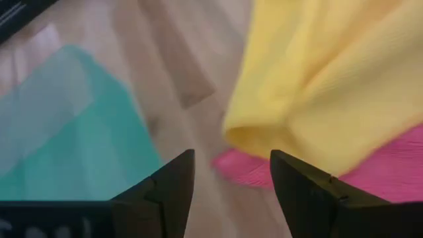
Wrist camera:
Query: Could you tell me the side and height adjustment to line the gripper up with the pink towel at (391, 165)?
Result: 112 millimeters right / 24 millimeters down
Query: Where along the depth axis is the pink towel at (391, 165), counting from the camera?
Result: 146 millimeters
